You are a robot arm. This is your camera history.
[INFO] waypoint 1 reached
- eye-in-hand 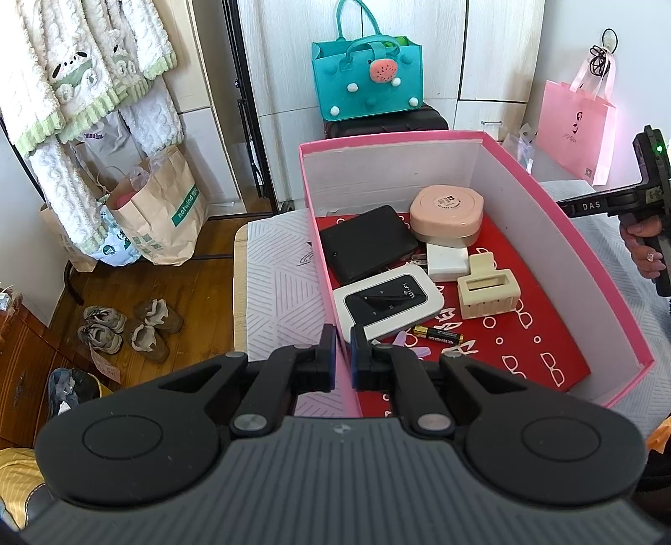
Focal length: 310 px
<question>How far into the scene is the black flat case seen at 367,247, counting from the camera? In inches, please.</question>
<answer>around 11.9 in</answer>
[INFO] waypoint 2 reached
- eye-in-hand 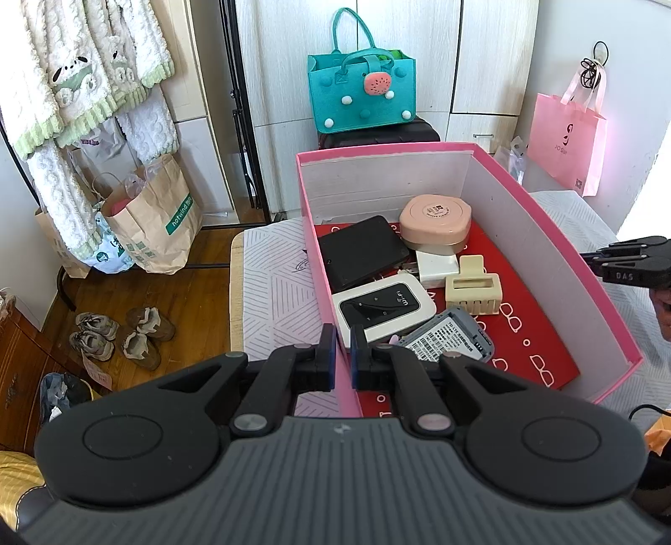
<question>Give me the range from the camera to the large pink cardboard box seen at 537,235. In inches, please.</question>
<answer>around 9.8 in</answer>
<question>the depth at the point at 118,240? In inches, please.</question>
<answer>around 35.0 in</answer>
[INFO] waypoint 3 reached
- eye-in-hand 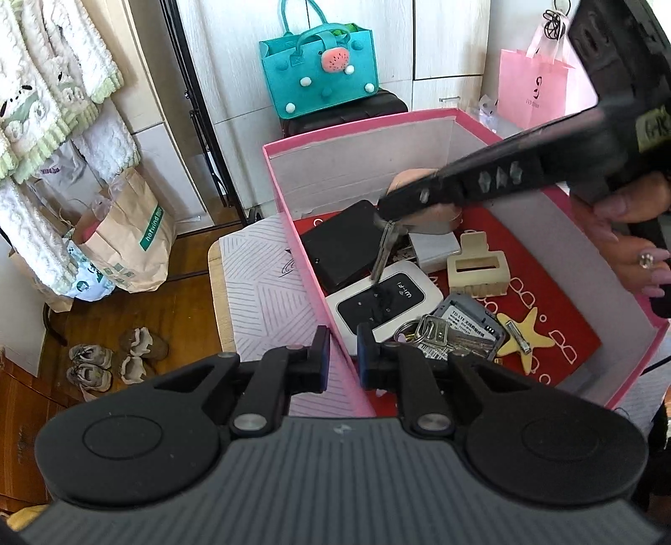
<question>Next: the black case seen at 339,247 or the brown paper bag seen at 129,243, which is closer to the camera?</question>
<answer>the black case</answer>
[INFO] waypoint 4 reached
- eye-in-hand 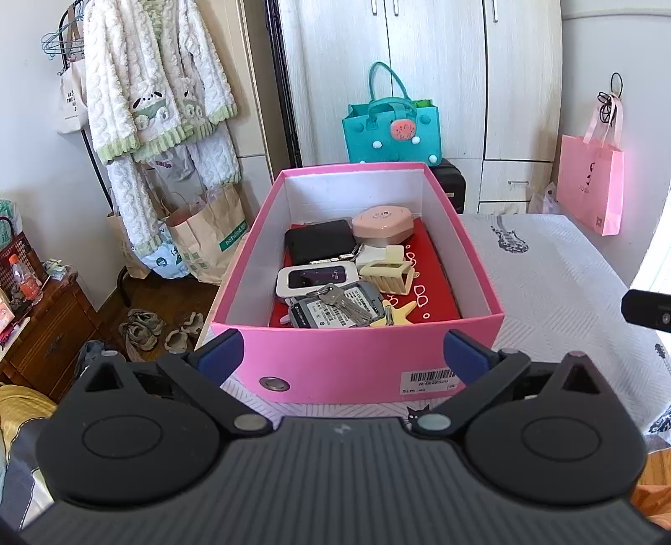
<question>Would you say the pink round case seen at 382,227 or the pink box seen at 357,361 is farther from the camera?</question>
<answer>the pink round case</answer>
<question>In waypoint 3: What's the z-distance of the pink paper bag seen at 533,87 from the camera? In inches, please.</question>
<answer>around 29.5 in</answer>
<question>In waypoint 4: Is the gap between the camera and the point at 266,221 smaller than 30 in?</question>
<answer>yep</answer>
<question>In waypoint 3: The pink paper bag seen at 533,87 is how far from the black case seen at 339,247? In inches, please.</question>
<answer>around 37.3 in</answer>
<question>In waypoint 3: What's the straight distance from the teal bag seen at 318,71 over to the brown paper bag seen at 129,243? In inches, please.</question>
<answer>around 28.7 in</answer>
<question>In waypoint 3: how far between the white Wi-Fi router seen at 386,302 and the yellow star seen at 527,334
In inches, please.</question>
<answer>around 4.7 in</answer>
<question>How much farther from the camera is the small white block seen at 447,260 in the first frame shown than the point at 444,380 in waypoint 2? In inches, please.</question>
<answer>7.8 in</answer>
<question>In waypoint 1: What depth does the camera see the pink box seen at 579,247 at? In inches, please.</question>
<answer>around 7.8 in</answer>
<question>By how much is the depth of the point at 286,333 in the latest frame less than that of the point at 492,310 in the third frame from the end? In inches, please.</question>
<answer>2.1 in</answer>
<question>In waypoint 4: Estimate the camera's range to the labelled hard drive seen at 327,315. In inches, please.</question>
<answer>around 12.5 in</answer>
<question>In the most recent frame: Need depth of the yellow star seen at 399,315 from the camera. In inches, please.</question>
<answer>around 11.7 in</answer>
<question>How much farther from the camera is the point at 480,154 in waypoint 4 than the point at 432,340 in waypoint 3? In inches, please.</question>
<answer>34.6 in</answer>
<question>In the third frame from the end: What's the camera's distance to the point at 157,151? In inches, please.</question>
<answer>around 36.4 in</answer>
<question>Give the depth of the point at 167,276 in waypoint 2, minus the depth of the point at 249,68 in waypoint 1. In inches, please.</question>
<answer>15.8 in</answer>
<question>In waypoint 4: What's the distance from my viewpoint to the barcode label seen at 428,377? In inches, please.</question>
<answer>around 9.0 in</answer>
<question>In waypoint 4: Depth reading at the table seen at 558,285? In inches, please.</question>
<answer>around 13.6 in</answer>
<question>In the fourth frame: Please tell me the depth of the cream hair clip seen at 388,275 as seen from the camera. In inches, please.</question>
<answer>around 13.0 in</answer>
